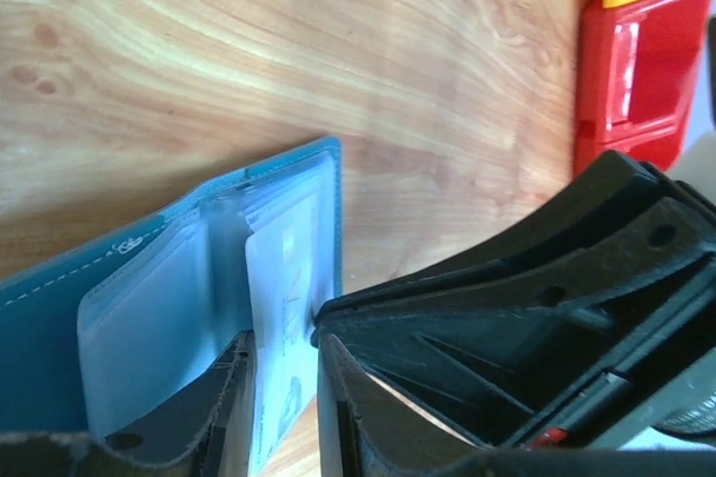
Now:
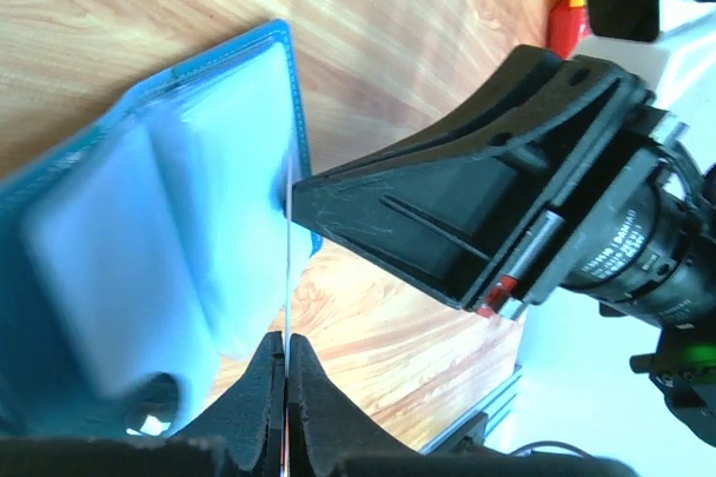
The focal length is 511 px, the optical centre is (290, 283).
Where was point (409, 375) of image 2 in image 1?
hidden
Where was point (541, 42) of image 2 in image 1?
[572, 48]
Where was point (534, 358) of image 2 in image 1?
hidden
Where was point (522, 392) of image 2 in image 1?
hidden
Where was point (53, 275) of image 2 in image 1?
out of view
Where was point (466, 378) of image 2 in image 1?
hidden
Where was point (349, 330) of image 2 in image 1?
hidden
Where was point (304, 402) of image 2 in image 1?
on the gripper
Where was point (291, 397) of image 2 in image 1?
on the gripper
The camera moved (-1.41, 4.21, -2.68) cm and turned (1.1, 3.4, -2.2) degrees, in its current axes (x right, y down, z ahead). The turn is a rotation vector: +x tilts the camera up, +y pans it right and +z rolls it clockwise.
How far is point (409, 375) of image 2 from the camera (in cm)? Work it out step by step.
Match in image 1: hidden, so can't triangulate
Depth by eye ≈ 39.9 cm
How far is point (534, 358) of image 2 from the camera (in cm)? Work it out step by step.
Match in image 1: hidden, so can't triangulate
Depth by eye ≈ 76.1 cm
